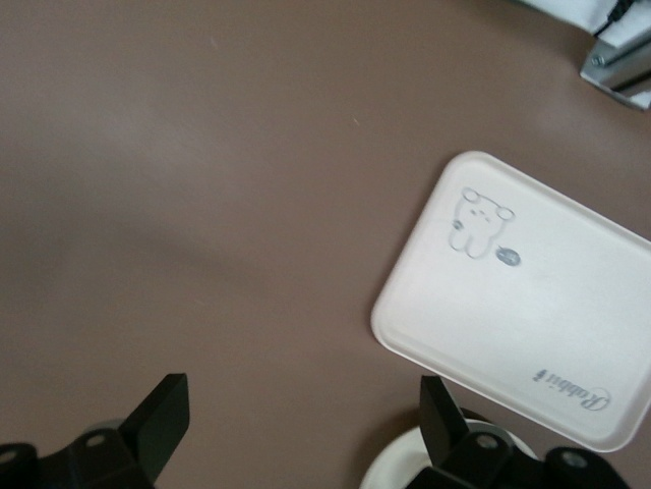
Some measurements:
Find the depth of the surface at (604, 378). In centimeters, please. Roughly 41.7 centimeters.
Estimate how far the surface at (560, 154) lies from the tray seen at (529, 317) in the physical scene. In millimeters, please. Roughly 173 millimeters.
